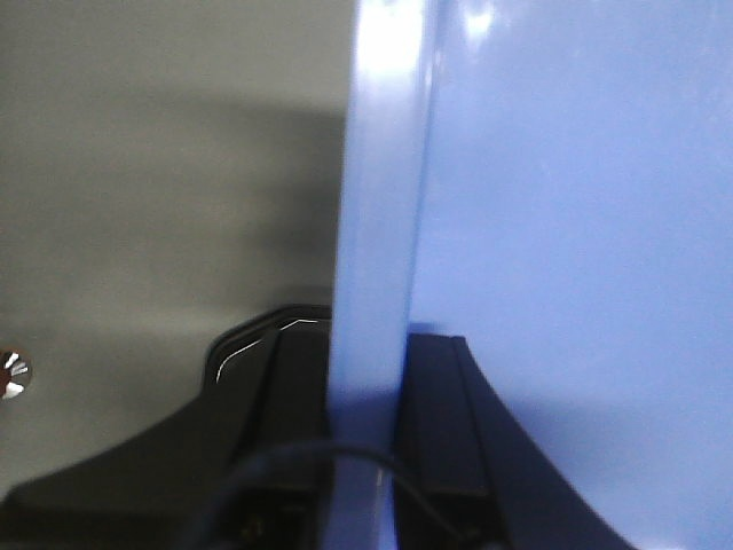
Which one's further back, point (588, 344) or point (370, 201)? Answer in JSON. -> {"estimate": "point (588, 344)"}
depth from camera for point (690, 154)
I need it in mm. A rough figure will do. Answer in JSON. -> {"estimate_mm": 129}
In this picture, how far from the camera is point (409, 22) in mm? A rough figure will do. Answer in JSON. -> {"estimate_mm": 80}
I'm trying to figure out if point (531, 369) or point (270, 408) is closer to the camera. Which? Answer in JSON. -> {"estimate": "point (270, 408)"}
